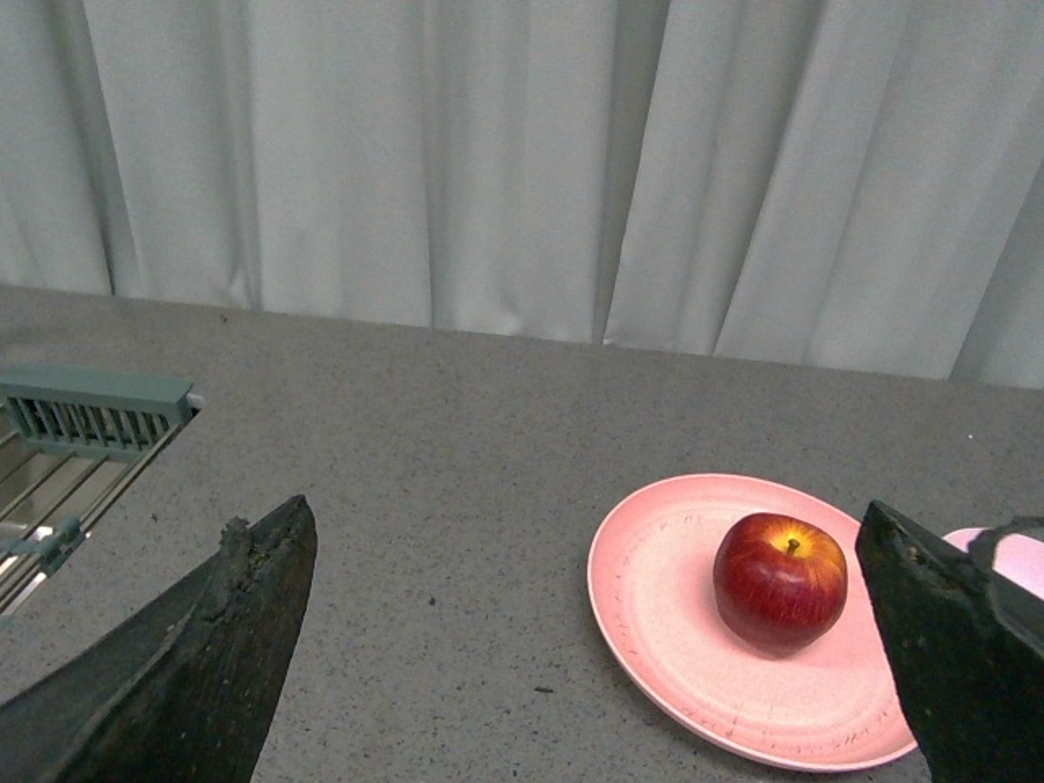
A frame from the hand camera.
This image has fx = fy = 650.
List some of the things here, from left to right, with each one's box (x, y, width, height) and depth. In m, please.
- white curtain: [0, 0, 1044, 388]; 0.634 m
- green dish rack: [0, 364, 199, 256]; 0.651 m
- pink plate: [587, 475, 328, 297]; 0.385 m
- red apple: [713, 512, 135, 142]; 0.375 m

